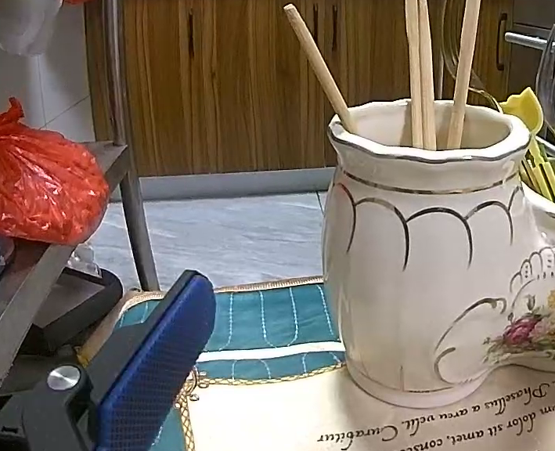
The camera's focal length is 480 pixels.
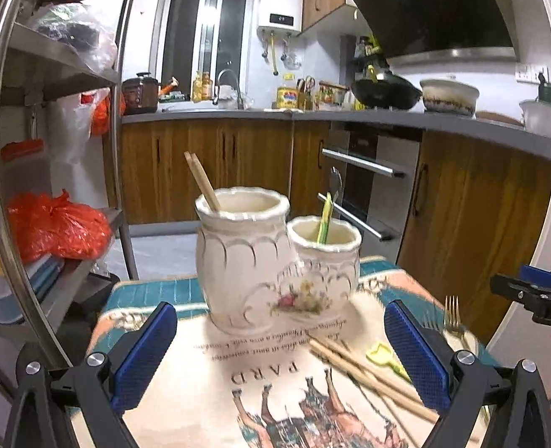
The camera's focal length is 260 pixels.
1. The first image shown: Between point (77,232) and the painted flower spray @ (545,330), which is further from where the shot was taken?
Point (77,232).
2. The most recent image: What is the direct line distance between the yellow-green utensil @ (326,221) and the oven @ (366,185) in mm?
673 mm.
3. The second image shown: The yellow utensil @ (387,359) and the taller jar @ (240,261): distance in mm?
172 mm.
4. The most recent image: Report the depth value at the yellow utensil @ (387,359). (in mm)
211 mm.
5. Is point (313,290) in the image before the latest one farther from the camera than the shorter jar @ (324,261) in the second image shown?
Yep.
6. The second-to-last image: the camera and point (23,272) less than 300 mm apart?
Nope.
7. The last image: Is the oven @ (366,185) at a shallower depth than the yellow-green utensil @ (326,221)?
Nope.
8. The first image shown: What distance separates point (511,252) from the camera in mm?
175 mm.
